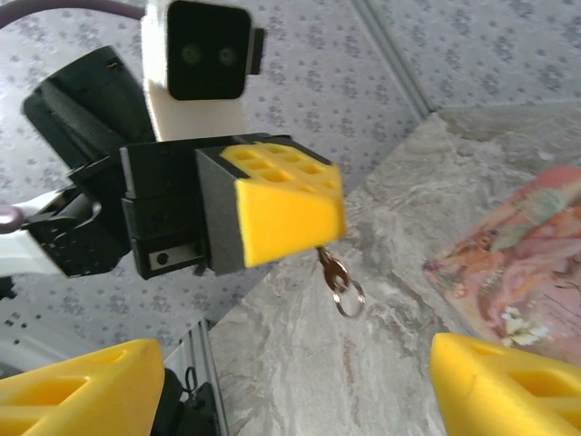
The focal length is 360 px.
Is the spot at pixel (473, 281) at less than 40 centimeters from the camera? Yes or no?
yes

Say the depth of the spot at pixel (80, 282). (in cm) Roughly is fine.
72

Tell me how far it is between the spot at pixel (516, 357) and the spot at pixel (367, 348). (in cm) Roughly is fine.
41

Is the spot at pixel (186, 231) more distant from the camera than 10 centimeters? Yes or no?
yes

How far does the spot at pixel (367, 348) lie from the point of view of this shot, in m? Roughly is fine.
0.46

